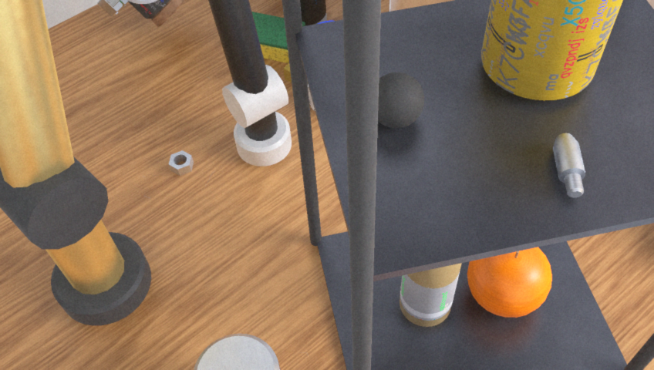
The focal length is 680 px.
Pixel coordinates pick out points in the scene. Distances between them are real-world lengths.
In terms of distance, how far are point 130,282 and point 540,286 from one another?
16.30 inches

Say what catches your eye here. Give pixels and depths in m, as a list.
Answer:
- plug (569, 163): 0.416 m
- nut (179, 159): 0.846 m
- ball (399, 99): 0.431 m

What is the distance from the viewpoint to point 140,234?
31.09 inches

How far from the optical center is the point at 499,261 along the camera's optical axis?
0.658 metres

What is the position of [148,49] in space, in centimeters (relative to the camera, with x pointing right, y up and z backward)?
(-25.5, 19.3, -97.4)

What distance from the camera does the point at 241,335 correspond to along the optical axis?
59.4 cm

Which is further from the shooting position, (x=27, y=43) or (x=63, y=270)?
(x=63, y=270)

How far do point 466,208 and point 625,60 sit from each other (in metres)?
0.178

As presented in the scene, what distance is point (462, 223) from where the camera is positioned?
0.412m

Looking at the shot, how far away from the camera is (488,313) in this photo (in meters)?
0.706

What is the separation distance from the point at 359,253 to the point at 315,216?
36.5cm

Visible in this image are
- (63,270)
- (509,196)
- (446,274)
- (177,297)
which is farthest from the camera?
(177,297)

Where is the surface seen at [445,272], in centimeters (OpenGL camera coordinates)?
(10.7, -7.9, -61.8)

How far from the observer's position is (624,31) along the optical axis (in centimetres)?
50.5

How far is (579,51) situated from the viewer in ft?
1.396

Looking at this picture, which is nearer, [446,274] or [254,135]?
[446,274]

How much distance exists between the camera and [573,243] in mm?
759

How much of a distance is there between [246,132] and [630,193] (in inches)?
19.52
